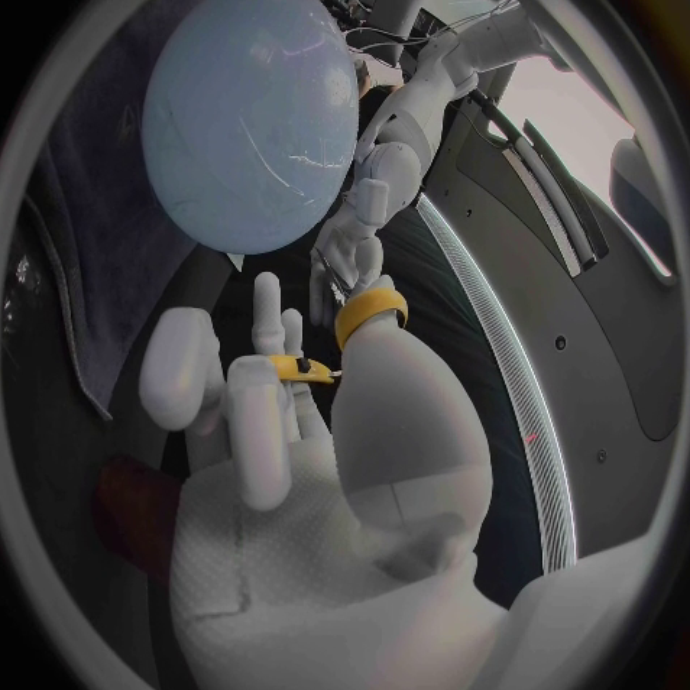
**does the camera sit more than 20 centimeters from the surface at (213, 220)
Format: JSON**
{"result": false}

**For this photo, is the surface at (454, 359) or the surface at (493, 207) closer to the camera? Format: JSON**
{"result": "surface at (454, 359)"}

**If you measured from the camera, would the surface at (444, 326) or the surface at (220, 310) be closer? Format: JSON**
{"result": "surface at (220, 310)"}

